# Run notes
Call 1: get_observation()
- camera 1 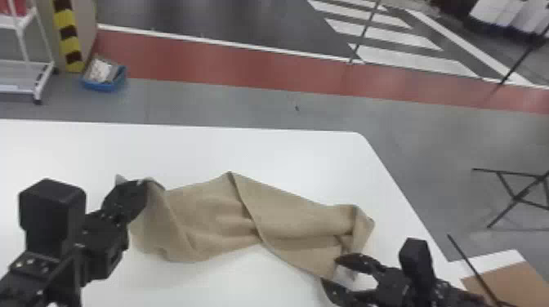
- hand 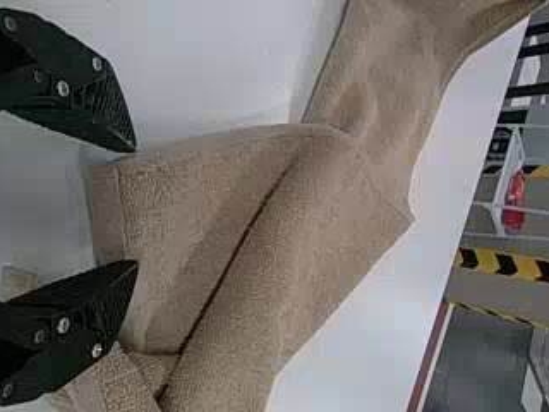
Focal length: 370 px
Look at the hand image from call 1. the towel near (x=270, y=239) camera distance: 27.6 cm
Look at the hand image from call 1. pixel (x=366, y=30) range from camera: 34.4 cm
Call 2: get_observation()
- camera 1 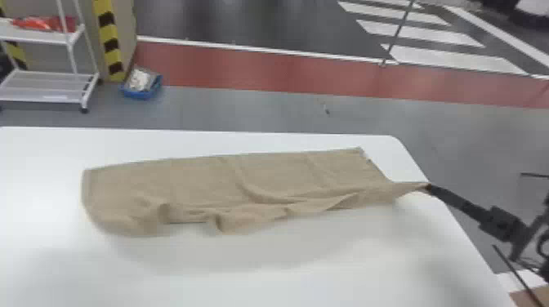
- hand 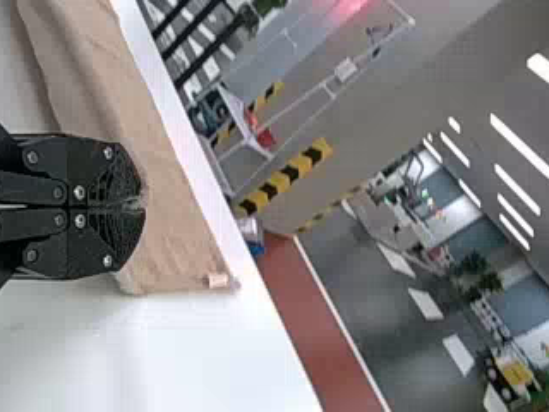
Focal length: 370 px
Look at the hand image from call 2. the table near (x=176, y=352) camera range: 31.3 cm
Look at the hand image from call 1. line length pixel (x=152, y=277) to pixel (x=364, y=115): 22.9 cm
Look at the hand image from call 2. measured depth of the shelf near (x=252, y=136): 222.7 cm
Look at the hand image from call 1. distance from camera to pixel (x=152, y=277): 23.7 cm
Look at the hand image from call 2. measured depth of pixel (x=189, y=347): 33.0 cm
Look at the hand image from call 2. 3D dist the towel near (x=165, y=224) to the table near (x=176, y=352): 12.8 cm
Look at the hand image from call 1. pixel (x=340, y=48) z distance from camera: 33.0 cm
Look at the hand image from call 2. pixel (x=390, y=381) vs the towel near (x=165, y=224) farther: pixel (x=390, y=381)
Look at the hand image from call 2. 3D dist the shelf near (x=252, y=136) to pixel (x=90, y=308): 201.2 cm
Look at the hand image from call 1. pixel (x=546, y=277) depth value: 189.4 cm
